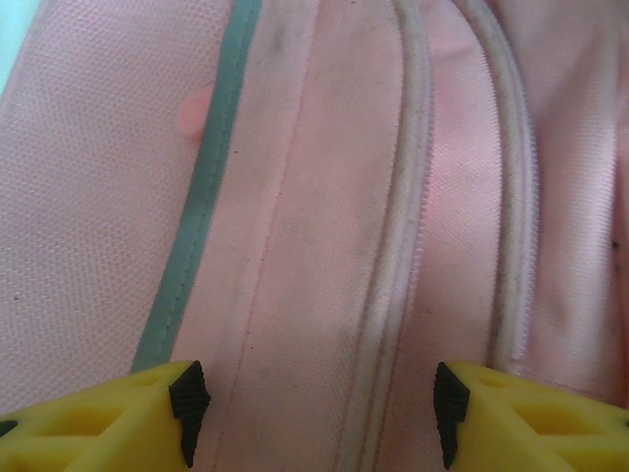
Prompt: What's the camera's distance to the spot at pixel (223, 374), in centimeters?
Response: 10.1 cm.

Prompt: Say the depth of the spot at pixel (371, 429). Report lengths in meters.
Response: 0.092 m.

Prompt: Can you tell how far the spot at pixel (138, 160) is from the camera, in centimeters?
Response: 11.1 cm.

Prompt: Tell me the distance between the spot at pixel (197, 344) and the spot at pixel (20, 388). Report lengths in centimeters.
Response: 4.6 cm.

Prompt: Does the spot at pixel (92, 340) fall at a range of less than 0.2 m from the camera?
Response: Yes.

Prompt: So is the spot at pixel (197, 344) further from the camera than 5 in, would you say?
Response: No.

